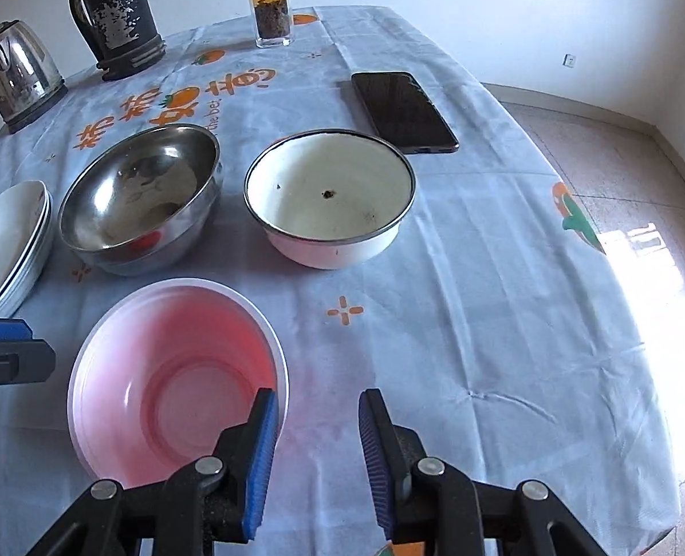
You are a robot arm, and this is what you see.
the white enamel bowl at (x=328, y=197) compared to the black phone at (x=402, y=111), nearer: the white enamel bowl
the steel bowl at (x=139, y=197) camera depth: 23.8 cm
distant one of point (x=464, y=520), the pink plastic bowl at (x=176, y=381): the pink plastic bowl at (x=176, y=381)
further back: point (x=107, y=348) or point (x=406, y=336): point (x=406, y=336)
